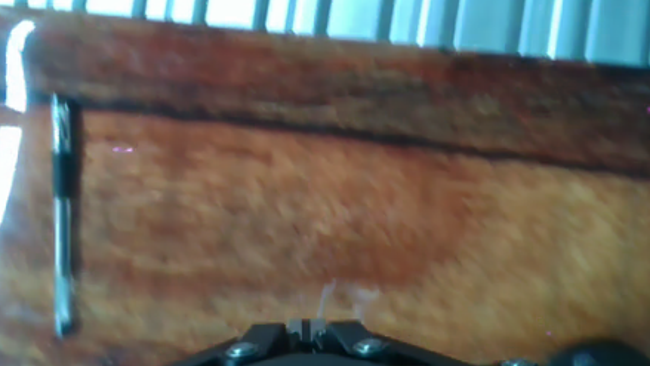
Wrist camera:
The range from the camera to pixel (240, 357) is 13.1 centimeters.
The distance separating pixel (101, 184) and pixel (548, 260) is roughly 28.3 centimeters.
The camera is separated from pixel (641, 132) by 40.6 centimeters.
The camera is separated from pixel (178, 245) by 42.6 centimeters.
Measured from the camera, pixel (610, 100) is 40.7 centimeters away.
